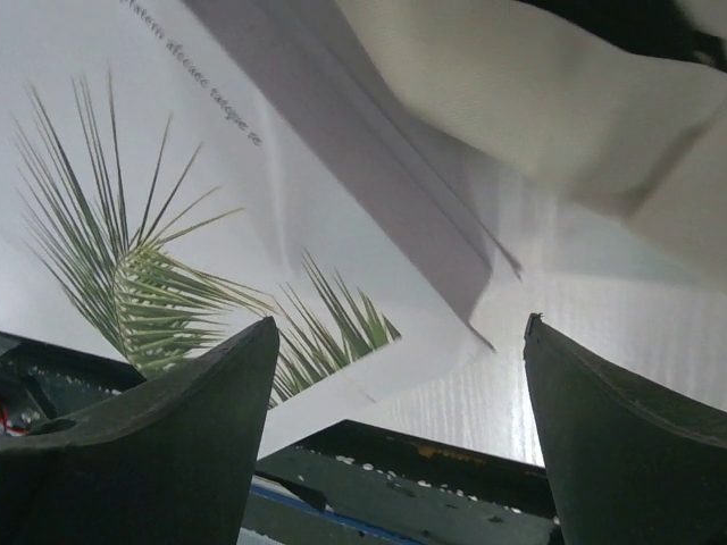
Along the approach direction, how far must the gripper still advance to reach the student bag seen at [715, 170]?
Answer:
Approx. 2.1cm
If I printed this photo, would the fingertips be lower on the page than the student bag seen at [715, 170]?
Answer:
Yes
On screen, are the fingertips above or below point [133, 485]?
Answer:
Above
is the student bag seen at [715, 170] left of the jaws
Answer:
No
